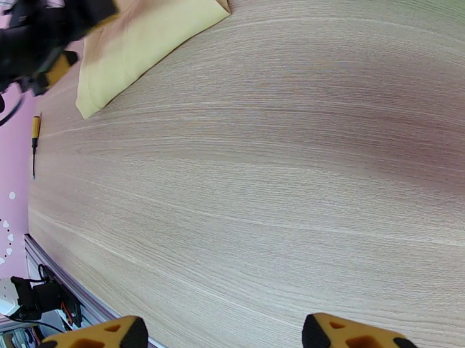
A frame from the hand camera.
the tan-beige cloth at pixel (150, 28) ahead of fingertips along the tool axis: 27.8 cm
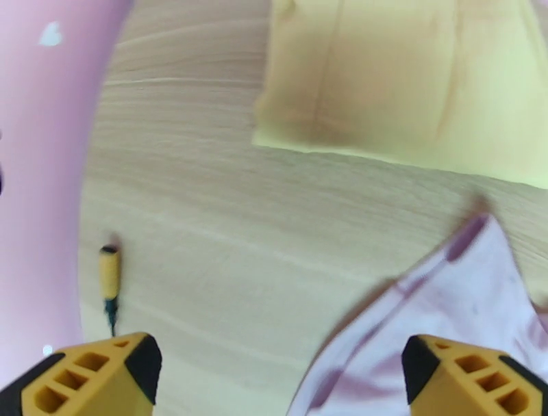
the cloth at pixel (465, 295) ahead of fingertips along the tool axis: 7.2 cm
